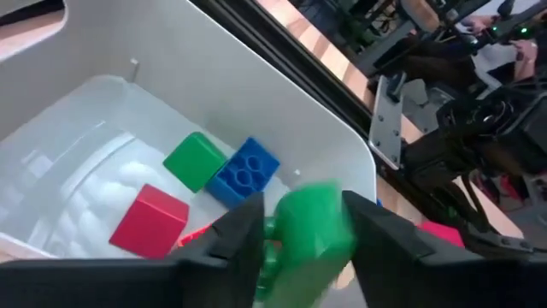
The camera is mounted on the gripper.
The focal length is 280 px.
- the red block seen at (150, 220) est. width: 3 cm
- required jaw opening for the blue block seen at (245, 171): 3 cm
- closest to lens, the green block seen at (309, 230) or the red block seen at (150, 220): the green block
